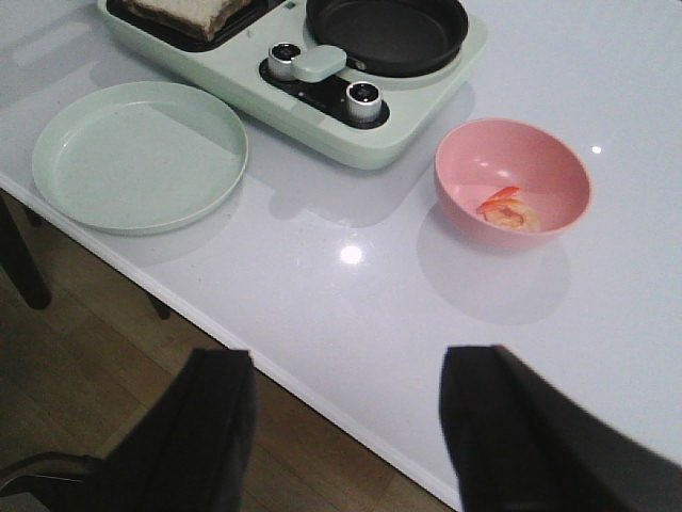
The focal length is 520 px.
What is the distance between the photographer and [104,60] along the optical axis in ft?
1.882

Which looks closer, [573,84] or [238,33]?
[238,33]

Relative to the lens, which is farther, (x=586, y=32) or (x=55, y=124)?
(x=586, y=32)

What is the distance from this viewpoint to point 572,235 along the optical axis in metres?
0.488

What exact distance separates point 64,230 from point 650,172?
564mm

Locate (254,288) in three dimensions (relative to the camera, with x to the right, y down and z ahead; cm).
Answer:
(-6.8, 3.7, 42.8)

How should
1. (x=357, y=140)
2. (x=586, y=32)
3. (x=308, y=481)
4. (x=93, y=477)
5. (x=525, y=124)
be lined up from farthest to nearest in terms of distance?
1. (x=308, y=481)
2. (x=586, y=32)
3. (x=525, y=124)
4. (x=357, y=140)
5. (x=93, y=477)

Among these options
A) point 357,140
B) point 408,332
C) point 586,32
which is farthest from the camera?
point 586,32

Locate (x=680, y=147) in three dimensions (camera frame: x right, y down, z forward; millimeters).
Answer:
(370, -104, 572)

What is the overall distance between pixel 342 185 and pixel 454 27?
20.7 centimetres

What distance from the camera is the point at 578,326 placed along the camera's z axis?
0.435 meters

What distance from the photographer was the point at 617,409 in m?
0.397

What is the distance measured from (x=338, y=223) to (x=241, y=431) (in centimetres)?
38.3

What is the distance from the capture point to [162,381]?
3.753 ft

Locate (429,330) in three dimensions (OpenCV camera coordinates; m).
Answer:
(0.074, 0.069, 0.422)

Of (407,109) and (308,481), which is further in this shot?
(308,481)

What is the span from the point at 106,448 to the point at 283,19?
918 millimetres

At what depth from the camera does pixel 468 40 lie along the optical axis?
54.7 centimetres

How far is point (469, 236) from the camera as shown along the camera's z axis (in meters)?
0.442

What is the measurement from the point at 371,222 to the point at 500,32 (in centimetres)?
35.4

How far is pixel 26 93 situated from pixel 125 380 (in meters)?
0.764

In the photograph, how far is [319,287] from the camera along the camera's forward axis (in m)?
0.434

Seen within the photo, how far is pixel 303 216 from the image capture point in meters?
0.475
